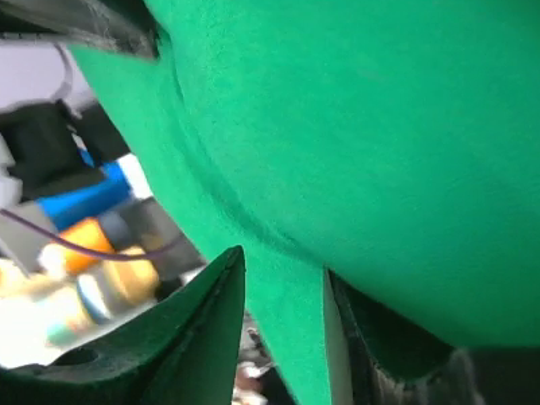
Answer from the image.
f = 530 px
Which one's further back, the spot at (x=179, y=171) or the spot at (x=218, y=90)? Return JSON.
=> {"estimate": "spot at (x=179, y=171)"}
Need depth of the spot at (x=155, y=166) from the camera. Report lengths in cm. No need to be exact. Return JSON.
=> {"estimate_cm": 20}
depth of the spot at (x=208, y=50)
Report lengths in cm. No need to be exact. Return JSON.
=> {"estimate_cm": 13}
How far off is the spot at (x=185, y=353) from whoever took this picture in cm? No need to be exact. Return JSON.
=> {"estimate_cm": 8}
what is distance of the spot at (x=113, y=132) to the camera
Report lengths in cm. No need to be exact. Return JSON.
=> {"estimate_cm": 52}
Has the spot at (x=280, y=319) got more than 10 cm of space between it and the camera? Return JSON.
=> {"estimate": true}
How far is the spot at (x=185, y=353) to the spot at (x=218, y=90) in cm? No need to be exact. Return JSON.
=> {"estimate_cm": 7}
